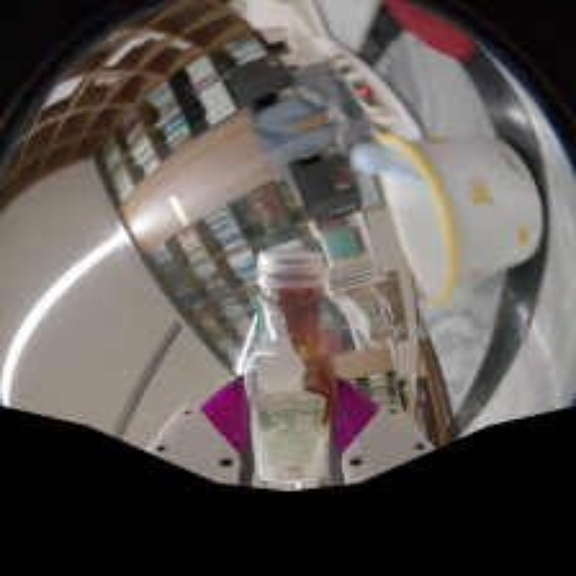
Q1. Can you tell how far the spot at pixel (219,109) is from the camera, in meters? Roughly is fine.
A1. I'd estimate 1.4 m.

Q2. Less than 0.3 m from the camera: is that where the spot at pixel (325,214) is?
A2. No

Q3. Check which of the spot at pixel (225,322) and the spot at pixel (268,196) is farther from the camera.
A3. The more distant is the spot at pixel (225,322).

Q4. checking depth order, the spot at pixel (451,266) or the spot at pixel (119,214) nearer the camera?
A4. The spot at pixel (451,266) is closer to the camera.

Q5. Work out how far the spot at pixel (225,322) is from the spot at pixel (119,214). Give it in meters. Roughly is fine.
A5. My estimate is 2.1 m.

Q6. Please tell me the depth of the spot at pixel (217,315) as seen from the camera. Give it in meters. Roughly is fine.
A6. The depth is 2.8 m.

